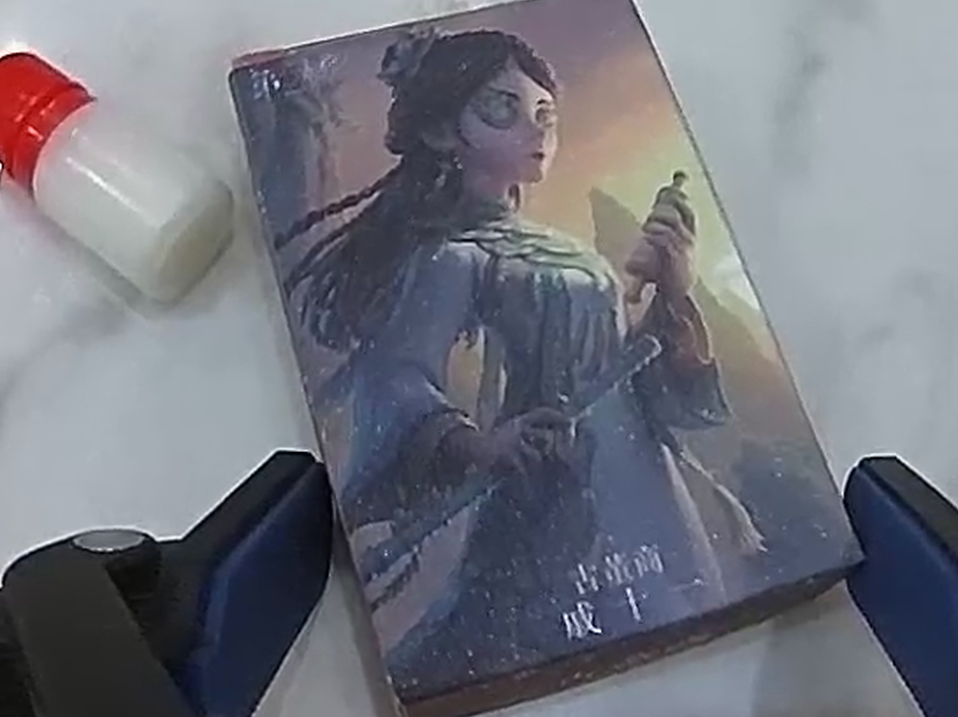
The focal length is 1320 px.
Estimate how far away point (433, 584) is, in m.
0.135
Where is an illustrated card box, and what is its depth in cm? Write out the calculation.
Location: (565, 433)
Edges: (310, 399), (746, 276)
Size in pixels = sqrt((746 - 310)^2 + (399 - 276)^2) = 453 px
True size: about 5.4 cm
Distance from the camera = focal length * true size / size in pixels = 1320 * 5.4 / 453 = 15.7 cm
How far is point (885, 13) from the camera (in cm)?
22.2
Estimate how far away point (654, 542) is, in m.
0.140
